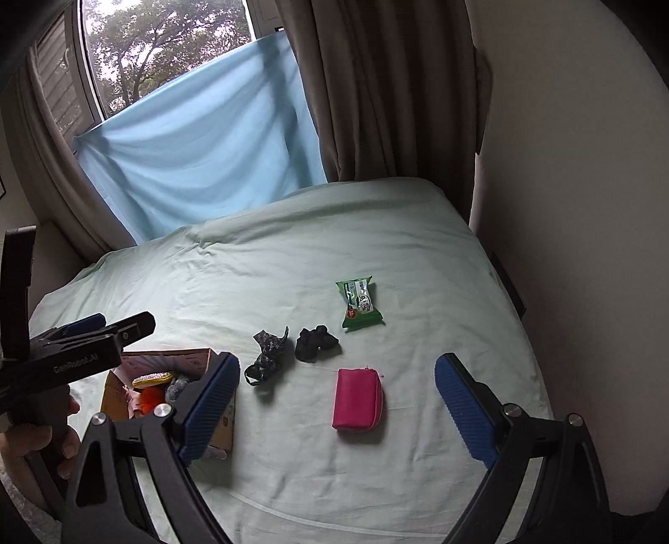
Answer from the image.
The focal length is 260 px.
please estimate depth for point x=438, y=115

0.612 meters

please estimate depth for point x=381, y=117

0.630 meters

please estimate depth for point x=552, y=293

0.440 meters

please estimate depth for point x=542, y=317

0.484 meters

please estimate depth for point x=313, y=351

0.428 meters

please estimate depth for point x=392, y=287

0.493 meters

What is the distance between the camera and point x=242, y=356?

0.455 meters

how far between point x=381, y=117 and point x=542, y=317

0.709 meters

